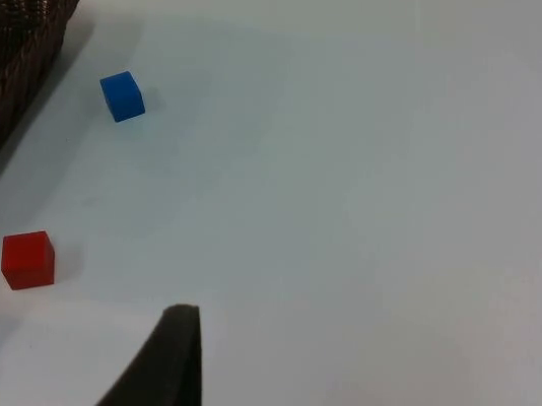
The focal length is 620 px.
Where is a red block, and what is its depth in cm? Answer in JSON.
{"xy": [27, 259], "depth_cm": 42.4}
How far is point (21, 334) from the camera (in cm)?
42.0
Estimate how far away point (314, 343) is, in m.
0.408
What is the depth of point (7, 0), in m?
0.608
